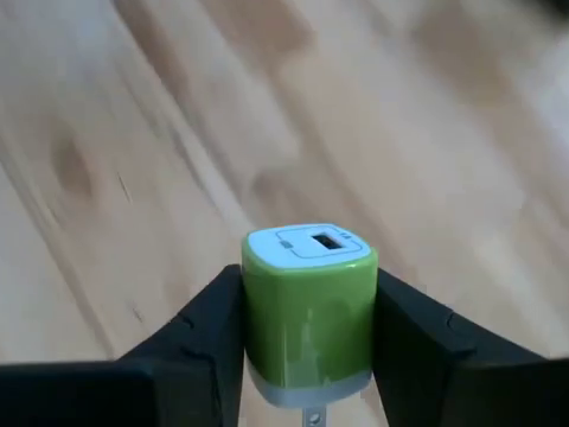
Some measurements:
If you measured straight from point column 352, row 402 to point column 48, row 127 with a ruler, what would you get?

It's about 212mm.

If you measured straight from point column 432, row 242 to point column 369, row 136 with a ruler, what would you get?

It's about 64mm.

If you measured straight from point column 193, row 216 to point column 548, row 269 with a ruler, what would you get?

It's about 180mm.

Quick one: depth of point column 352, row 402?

Roughly 179mm from the viewpoint.

